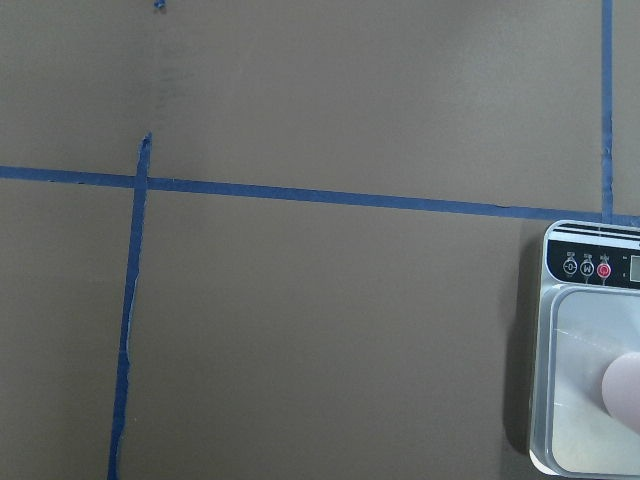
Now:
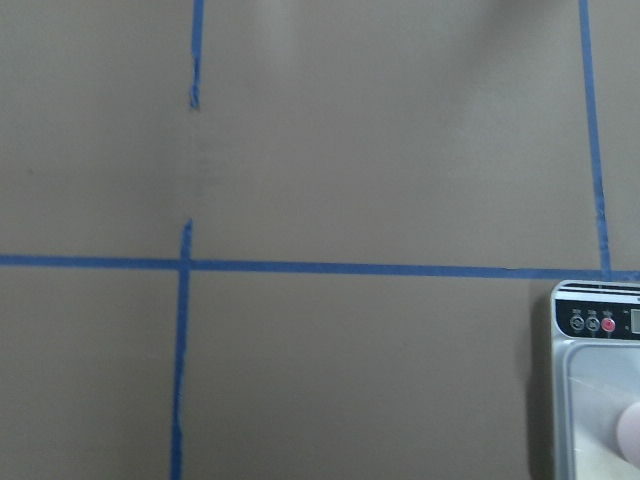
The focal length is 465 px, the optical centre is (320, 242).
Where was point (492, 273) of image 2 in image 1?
[481, 210]
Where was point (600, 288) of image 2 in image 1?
[599, 230]
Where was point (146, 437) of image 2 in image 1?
[93, 365]
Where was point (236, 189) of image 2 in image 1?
[202, 101]
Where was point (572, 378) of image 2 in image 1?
[558, 324]
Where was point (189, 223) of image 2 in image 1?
[148, 137]
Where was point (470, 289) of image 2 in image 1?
[455, 226]
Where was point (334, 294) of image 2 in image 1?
[305, 223]
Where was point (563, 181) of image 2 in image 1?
[568, 113]
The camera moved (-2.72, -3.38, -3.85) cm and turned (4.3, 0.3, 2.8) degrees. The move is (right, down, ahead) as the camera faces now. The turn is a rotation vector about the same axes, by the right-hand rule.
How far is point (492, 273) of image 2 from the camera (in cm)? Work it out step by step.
Match in image 1: (481, 210)
Lens distortion: small
Corrected for the turn = (481, 210) rotated by (-4.3, -0.3, -2.8) degrees = (477, 237)
Shift in y = 237 - 273 = -36 px
Pixels from centre = 237 - 242 = -5 px
Depth = (focal length * move down - pixels from centre * move ahead) / shift = (465 * (-3.38) - (-5) * (-3.85)) / (-36) = (-1571.7 - 19.25) / (-36) = -1590.95 / (-36) = 44.2 cm
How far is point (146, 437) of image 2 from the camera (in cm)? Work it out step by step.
Match in image 1: (93, 365)
Lens distortion: small
Corrected for the turn = (93, 365) rotated by (-4.3, -0.3, -2.8) degrees = (92, 415)
Shift in x = 92 - 146 = -54 px
Pixels from centre = 92 - 320 = -228 px
Depth = (focal length * move right - pixels from centre * move ahead) / shift = (465 * (-2.72) - (-228) * (-3.85)) / (-54) = (-1264.8 - 877.8) / (-54) = -2142.6 / (-54) = 39.7 cm
